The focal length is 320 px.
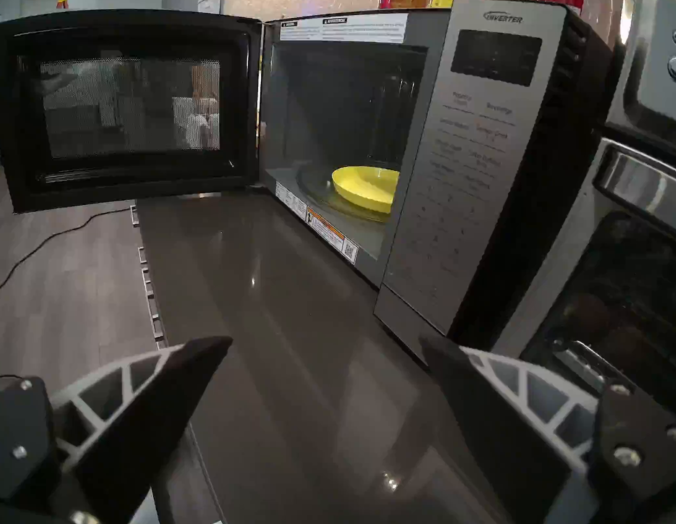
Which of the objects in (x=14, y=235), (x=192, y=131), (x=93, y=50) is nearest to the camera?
(x=93, y=50)

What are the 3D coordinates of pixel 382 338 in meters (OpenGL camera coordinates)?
(0.048, -0.081, -0.339)

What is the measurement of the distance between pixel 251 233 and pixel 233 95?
9.82 inches

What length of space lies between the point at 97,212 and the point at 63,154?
220.7 centimetres

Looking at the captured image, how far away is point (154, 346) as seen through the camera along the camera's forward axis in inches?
49.72

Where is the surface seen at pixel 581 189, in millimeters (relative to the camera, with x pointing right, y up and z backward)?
(142, 42, -170)

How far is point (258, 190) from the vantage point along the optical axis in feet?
2.08

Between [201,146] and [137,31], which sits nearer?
[137,31]

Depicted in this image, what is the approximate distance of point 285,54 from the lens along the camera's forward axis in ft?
1.69

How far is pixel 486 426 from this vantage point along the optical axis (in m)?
0.08

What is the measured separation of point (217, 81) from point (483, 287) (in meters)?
0.51

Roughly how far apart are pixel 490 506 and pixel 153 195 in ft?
2.00

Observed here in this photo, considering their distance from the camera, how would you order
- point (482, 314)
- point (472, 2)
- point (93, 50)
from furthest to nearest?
1. point (93, 50)
2. point (482, 314)
3. point (472, 2)

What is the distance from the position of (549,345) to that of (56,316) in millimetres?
1835

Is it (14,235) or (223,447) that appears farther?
(14,235)

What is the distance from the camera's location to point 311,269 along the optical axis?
0.43 meters

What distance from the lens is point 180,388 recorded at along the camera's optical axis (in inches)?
3.29

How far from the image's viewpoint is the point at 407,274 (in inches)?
11.51

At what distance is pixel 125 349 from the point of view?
4.010 ft

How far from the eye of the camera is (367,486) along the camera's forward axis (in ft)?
0.69

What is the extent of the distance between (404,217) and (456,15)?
15.8cm

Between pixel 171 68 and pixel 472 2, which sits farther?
pixel 171 68

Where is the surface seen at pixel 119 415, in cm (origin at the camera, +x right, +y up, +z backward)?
(-4.7, -3.4, -6.1)
